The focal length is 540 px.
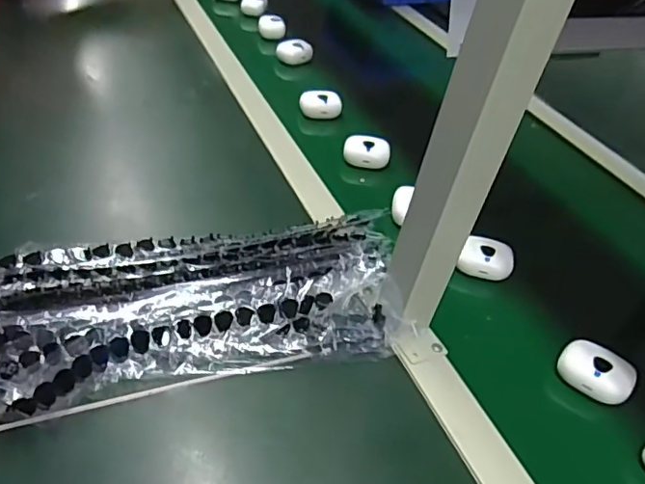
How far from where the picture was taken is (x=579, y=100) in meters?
1.114

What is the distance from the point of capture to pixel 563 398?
0.515 m

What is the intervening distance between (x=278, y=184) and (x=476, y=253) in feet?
0.819

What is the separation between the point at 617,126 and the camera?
1.058 meters

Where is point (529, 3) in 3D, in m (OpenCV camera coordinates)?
(0.112, -0.129, 0.327)

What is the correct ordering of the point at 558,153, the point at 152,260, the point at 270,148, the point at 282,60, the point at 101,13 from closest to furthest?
1. the point at 152,260
2. the point at 270,148
3. the point at 558,153
4. the point at 282,60
5. the point at 101,13

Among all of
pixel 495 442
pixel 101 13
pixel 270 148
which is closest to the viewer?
pixel 495 442

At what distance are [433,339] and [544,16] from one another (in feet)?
0.913

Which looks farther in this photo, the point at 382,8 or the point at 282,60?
the point at 382,8

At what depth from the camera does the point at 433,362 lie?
0.490 m

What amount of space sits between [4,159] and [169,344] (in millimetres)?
392

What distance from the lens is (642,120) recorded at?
1.042 meters

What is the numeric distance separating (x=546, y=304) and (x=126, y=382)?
23.89 inches

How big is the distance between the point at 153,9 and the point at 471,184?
4.359 feet

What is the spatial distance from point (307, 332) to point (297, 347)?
1.6 cm

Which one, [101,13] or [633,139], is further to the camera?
[101,13]

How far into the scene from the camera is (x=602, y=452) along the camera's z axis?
0.481 metres

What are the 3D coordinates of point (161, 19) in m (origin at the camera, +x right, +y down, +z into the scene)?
(-0.438, -0.589, 1.477)

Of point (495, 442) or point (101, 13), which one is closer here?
point (495, 442)

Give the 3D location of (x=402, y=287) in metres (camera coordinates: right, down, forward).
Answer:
(0.067, 0.041, 0.472)

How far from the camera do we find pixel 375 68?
1.346 m

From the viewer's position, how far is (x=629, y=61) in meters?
1.095

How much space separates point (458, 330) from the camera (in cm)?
55.6
